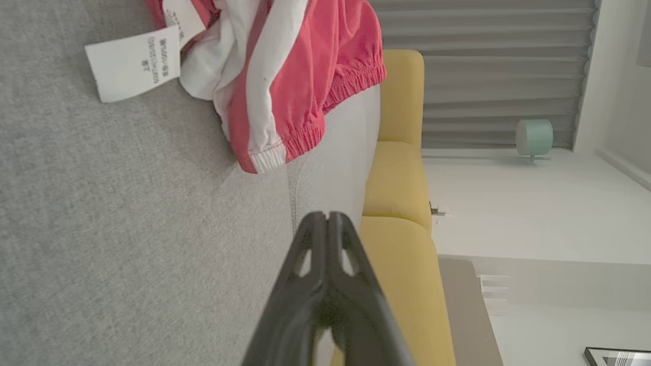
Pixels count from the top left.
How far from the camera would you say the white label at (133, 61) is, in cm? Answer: 14.6 centimeters
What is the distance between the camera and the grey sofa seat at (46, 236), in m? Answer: 0.130 meters
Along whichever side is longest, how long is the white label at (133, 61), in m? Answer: 0.032 meters
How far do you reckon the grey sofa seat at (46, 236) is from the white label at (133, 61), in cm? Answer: 6.8 centimeters
